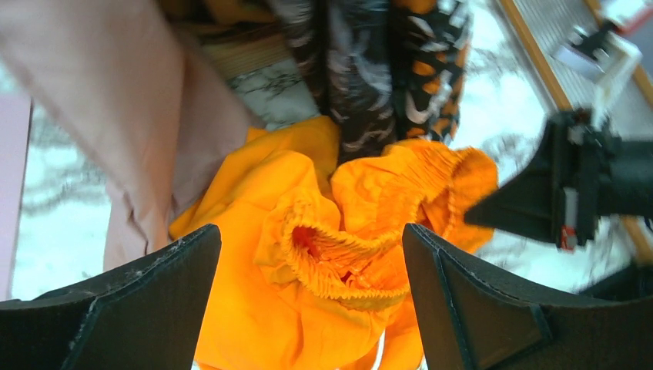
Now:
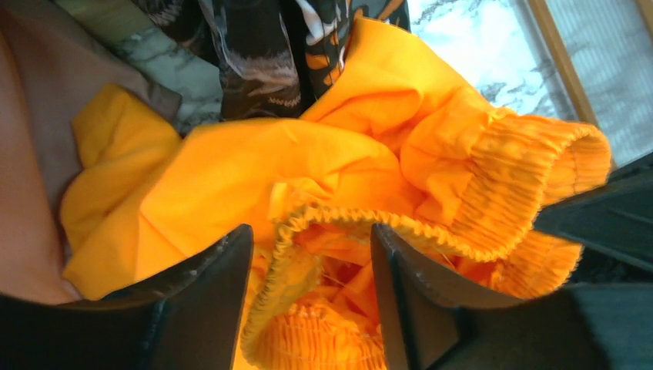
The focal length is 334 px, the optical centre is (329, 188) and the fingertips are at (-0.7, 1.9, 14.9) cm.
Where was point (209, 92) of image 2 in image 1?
[288, 118]
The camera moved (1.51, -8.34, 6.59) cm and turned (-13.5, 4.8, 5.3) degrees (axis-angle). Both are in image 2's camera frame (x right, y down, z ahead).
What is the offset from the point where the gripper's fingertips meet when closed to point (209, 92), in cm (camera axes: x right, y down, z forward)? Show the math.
In image 1: (288, 118)
Lens distortion: small
Corrected for the turn = (288, 118) rotated by (13.5, -4.8, -5.3) degrees = (244, 34)
Disparity in y = 34 - 92 = -58 px
Pixels from centre = 34 - 188 = -154 px
Depth = (focal length * move down - pixels from centre * move ahead) / disparity = (334 * (-8.34) - (-154) * 6.59) / (-58) = (-2785.56 - (-1014.86)) / (-58) = -1770.7 / (-58) = 30.5 cm
Right of the camera ≈ -11.1 cm
Down from the camera ≈ -8.8 cm
Offset = (right, down, depth) - fingertips = (-11.1, -8.8, 30.5) - (-0.7, 1.9, 14.9) = (-10.4, -10.7, 15.6) cm
Would closing now pinch that exact spot? no
